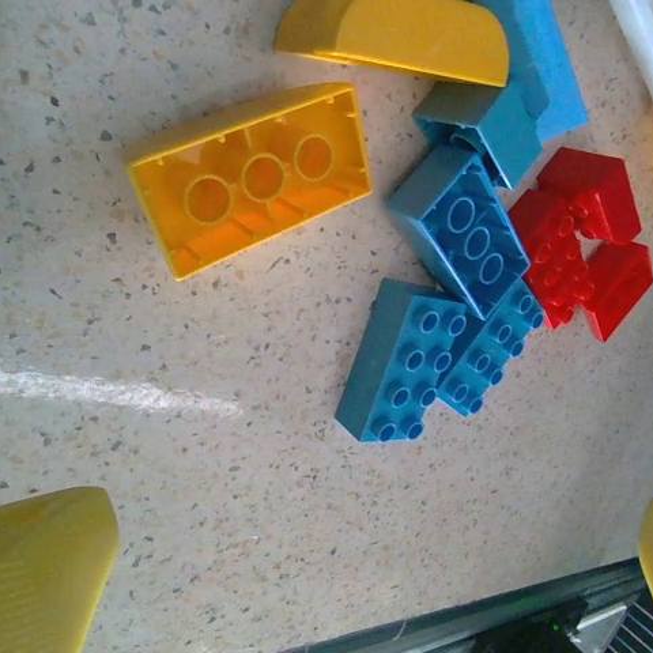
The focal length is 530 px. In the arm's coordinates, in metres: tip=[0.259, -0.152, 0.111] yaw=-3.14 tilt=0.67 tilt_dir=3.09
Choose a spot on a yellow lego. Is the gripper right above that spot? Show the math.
Yellow lego: at (442, 40)
Going straight down, the gripper lands at: (177, 312)
Offset right in the image ≈ 0.072 m
Offset up in the image ≈ 0.074 m
Image right, in the arm's axes = (cos(yaw), sin(yaw)) = (cos(-3.14), sin(-3.14)) = (-1.000, -0.002)
Image up, in the arm's axes = (-sin(yaw), cos(yaw)) = (0.002, -1.000)
Move = offset right * image right + offset up * image up = 0.072 * (-1.000, -0.002) + 0.074 * (0.002, -1.000) = (-0.072, -0.074) m
New position = tip + move = (0.259, -0.152) + (-0.072, -0.074) = (0.187, -0.226) m
Length of the move = sqrt((-0.072)^2 + (-0.074)^2) = 0.103 m
Lined up (within 0.02 m)? 0.103 >= 0.02, so no
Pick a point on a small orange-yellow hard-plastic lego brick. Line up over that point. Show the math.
Small orange-yellow hard-plastic lego brick: at (240, 176)
Going straight down, the gripper lands at: (177, 312)
Offset right in the image ≈ 0.016 m
Offset up in the image ≈ 0.043 m
Image right, in the arm's axes = (cos(yaw), sin(yaw)) = (cos(-3.14), sin(-3.14)) = (-1.000, -0.002)
Image up, in the arm's axes = (-sin(yaw), cos(yaw)) = (0.002, -1.000)
Move = offset right * image right + offset up * image up = 0.016 * (-1.000, -0.002) + 0.043 * (0.002, -1.000) = (-0.016, -0.043) m
New position = tip + move = (0.259, -0.152) + (-0.016, -0.043) = (0.243, -0.195) m
Length of the move = sqrt((-0.016)^2 + (-0.043)^2) = 0.046 m
Lined up before the move (within 0.02 m)? 0.046 >= 0.02, so no
